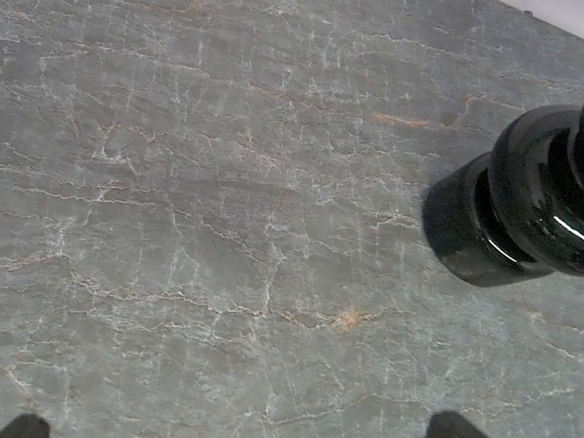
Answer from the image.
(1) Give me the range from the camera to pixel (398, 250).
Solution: approx. 32.7 centimeters
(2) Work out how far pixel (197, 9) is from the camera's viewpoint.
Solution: approx. 33.7 centimeters
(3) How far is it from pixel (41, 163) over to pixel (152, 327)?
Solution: approx. 13.5 centimeters
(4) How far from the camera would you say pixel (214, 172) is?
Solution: approx. 29.8 centimeters
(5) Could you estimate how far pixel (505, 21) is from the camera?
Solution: approx. 44.7 centimeters
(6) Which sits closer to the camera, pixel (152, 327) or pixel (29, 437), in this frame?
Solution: pixel (29, 437)
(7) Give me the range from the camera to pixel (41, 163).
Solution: approx. 25.8 centimeters
